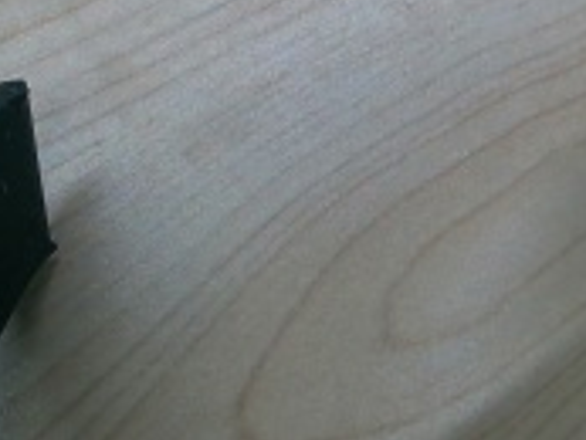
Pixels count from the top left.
Between the spot at pixel <137, 174> and the spot at pixel <35, 282>, how far is it, in centimeters?

2.0

Determine whether the spot at pixel <35, 282> is located at a distance greater than 20 cm from the camera.

nope

how far away is the spot at pixel <269, 116> from the camera in this shot
I need it in centimeters.

10.7

